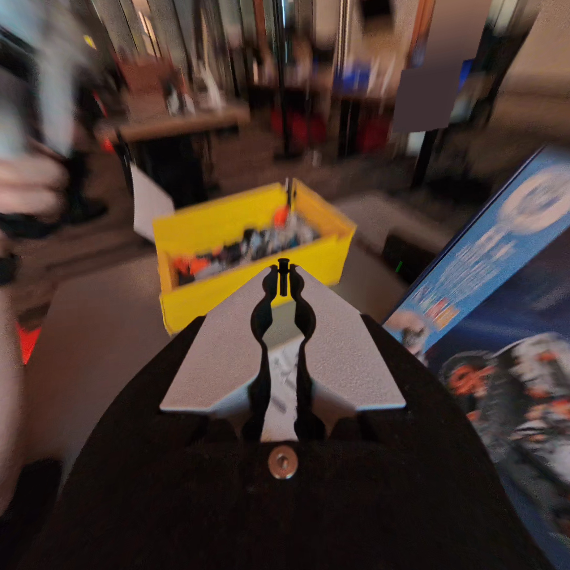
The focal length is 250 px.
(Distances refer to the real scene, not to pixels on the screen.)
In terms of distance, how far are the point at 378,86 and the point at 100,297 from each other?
245.9 cm

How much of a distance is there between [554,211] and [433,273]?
10.0 centimetres

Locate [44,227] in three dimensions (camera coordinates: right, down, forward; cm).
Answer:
(-16.8, -4.0, 17.6)

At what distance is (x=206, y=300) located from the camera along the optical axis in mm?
336

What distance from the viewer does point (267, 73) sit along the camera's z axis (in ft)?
12.236

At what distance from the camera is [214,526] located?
42 millimetres

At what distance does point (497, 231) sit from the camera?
0.218m

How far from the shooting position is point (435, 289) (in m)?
0.260

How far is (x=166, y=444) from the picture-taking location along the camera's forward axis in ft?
0.185

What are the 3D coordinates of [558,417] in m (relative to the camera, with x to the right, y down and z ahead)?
(0.188, 0.091, 0.168)

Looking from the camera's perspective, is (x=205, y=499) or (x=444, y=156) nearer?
(x=205, y=499)

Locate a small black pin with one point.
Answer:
[282, 276]

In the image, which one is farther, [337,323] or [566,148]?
[566,148]

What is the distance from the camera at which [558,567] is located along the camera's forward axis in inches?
6.15

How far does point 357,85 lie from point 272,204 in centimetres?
238.8

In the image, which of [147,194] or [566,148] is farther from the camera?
[566,148]

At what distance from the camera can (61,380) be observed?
1.109 ft

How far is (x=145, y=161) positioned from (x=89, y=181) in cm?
225.4
